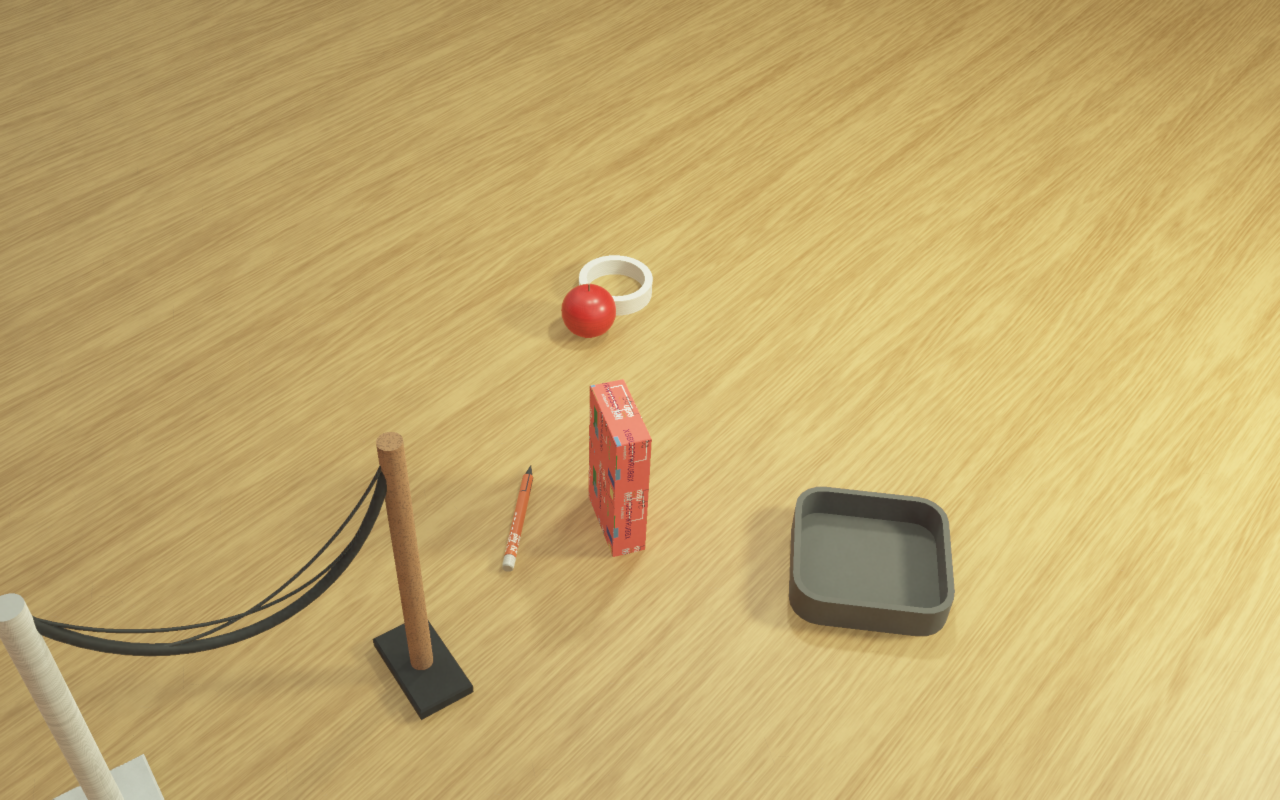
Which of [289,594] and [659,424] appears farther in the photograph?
[659,424]

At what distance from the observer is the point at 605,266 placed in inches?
64.90

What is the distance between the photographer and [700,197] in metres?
1.797

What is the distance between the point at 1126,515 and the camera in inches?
54.44

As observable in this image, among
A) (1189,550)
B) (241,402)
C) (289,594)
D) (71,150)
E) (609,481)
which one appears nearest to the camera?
(289,594)

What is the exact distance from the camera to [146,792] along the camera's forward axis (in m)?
1.087

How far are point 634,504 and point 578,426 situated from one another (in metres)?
0.212

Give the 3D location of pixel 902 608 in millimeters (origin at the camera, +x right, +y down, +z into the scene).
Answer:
(259, 206, 1231)

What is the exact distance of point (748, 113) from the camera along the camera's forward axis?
196.9 cm

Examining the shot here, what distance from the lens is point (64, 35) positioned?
2.069m

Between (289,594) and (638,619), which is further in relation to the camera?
(638,619)

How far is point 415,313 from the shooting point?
158.8cm

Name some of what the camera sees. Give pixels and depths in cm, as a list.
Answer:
- box (618,467): 121.8 cm
- tray (871,561): 131.8 cm

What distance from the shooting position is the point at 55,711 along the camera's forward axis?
934mm

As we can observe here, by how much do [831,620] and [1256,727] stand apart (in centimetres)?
41.2

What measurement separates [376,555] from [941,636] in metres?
0.587

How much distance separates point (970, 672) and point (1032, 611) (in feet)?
0.359

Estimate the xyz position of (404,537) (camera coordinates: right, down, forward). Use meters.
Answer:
(-0.199, 0.116, 1.052)
